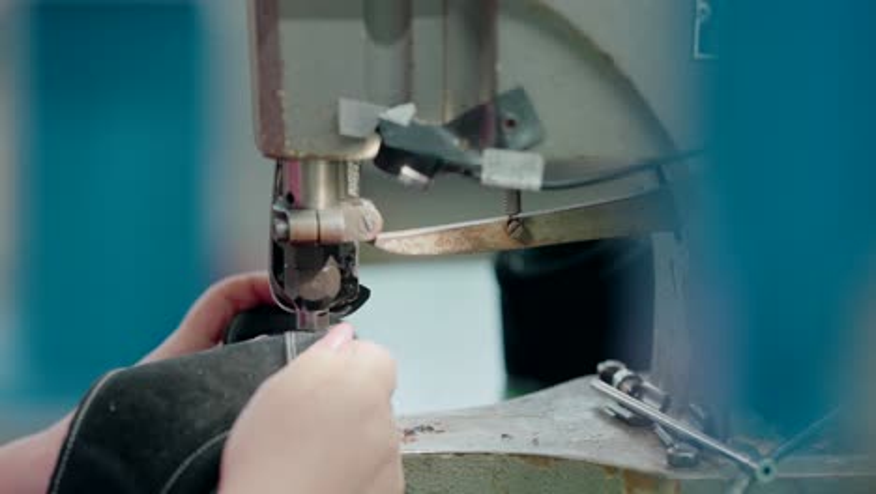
What is the real-world size of the shiny metal part seen at (540, 229) at its longest? I need it in millimeters. Leave out the unit.
=> 149
Planning a pinch grasp on the metal rod seen at (687, 433): how wide is it? I need it in millimeters. Leave out the unit.
=> 6
depth of the shiny metal part seen at (540, 229)
I need it in millimeters. Leave out the unit.
=> 945
